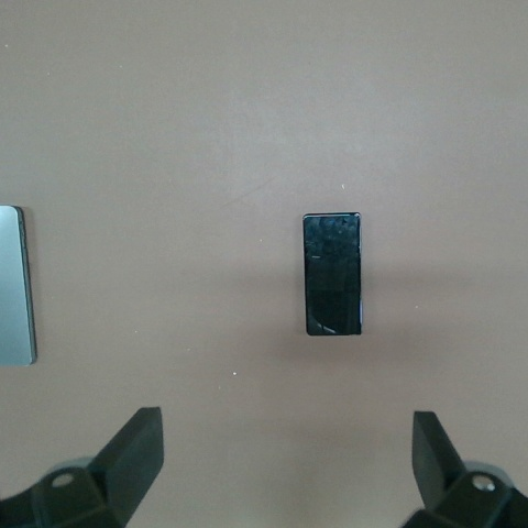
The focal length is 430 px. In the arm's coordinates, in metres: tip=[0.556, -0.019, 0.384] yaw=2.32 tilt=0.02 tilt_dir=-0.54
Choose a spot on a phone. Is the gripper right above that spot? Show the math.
Phone: pixel (332, 233)
Going straight down, the gripper lands at: (314, 276)
Error right in the image ~ 0.024 m
Error up in the image ~ 0.053 m
Image right, in the arm's axes = (cos(yaw), sin(yaw)) = (cos(2.32), sin(2.32)) = (-0.681, 0.732)
Image up, in the arm's axes = (-sin(yaw), cos(yaw)) = (-0.732, -0.681)
Move = error right * image right + error up * image up = 0.024 * (-0.681, 0.732) + 0.053 * (-0.732, -0.681) = (-0.055, -0.019) m
New position = tip + move = (0.556, -0.019) + (-0.055, -0.019) = (0.501, -0.038) m
Length of the move = sqrt((-0.055)**2 + (-0.019)**2) = 0.058 m
Lined up (within 0.02 m)? 0.058 >= 0.02, so no
